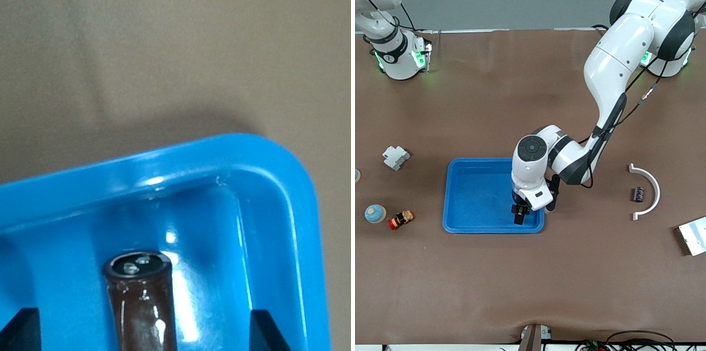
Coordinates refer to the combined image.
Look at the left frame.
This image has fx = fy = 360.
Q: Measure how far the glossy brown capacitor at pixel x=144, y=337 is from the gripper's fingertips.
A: approx. 2.2cm
